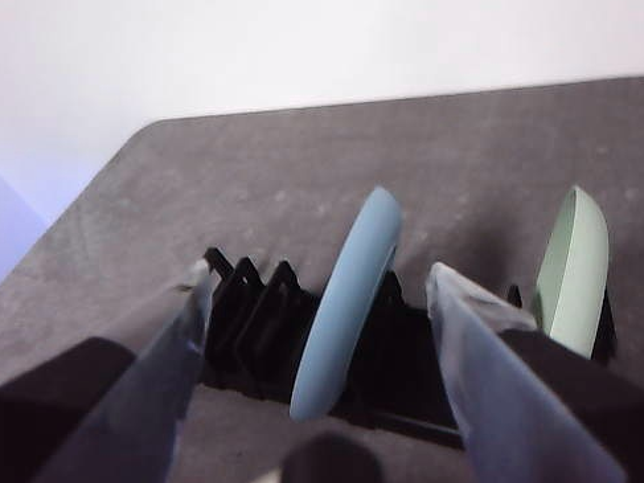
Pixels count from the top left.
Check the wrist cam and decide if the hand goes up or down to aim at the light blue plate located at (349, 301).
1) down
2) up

1) down

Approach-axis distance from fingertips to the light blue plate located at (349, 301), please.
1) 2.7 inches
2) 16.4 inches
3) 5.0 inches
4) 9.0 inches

4) 9.0 inches

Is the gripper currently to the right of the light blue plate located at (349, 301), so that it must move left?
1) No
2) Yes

1) No

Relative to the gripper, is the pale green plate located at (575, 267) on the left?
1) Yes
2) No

2) No

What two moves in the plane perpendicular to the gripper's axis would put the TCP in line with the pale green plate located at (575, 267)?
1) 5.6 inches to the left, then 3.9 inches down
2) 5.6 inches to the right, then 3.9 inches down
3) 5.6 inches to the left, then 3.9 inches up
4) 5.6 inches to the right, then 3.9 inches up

2) 5.6 inches to the right, then 3.9 inches down

